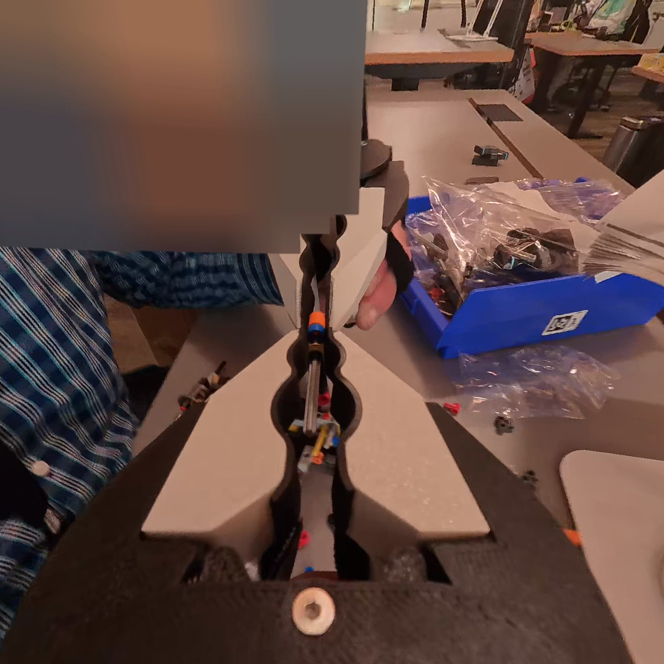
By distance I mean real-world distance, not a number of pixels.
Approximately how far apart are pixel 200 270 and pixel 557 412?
15.75 inches

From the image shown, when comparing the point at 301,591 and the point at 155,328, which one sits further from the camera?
the point at 155,328

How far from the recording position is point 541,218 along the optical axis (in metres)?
0.385

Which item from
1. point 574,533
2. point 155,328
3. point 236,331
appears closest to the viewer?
point 574,533

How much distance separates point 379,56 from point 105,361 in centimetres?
172.1

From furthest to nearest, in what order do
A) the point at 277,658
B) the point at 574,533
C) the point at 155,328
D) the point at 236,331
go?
the point at 155,328 → the point at 236,331 → the point at 574,533 → the point at 277,658

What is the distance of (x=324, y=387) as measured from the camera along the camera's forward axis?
0.148 meters

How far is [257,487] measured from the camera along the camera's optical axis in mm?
67

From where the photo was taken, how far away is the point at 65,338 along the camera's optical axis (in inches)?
10.26

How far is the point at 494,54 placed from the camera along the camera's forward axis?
1535 millimetres

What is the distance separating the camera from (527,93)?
4089 mm

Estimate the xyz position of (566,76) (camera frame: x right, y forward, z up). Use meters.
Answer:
(2.483, 4.216, 2.677)

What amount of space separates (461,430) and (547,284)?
1.035 feet

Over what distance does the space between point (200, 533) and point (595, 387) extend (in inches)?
16.69

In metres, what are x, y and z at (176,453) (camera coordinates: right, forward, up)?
(-0.035, 0.075, -0.027)

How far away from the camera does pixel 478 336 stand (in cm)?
38.6

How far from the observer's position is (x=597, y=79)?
11.360 ft

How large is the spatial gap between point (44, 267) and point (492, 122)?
4.345 feet

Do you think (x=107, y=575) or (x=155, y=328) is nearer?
(x=107, y=575)

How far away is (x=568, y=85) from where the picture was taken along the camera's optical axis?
13.970ft

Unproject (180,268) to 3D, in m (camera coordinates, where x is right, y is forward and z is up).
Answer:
(-0.178, 0.415, 0.070)

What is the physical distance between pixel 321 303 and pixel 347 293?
5.5cm

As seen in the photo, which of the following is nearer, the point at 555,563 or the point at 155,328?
the point at 555,563
